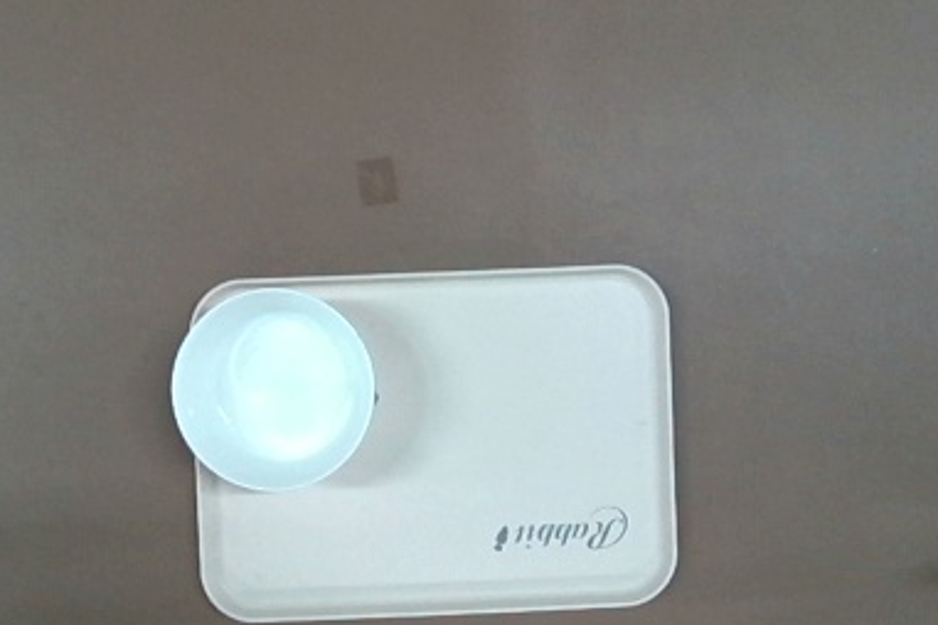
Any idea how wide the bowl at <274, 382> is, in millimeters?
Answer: about 122 mm
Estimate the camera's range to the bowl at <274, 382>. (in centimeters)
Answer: about 60 cm
